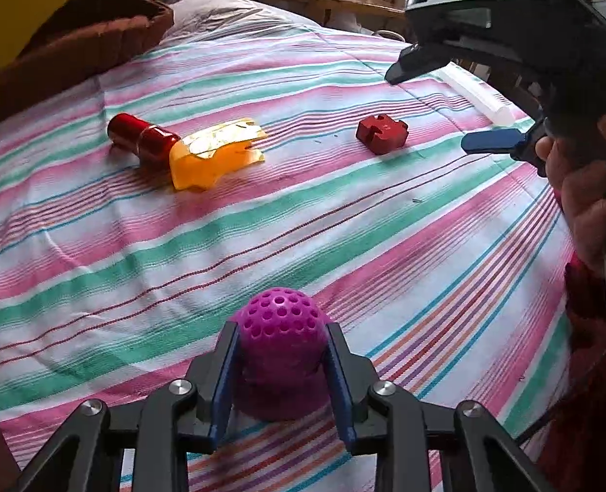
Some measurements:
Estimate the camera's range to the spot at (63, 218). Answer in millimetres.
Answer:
The depth is 147 mm.
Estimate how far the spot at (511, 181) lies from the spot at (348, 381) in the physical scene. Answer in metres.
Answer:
Close to 0.28 m.
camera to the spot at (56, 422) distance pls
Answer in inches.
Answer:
I'd estimate 3 in.
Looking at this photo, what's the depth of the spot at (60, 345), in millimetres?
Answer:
Its depth is about 103 mm.
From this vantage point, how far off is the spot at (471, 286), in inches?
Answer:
6 in, roughly.
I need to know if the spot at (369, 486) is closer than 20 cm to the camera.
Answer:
Yes
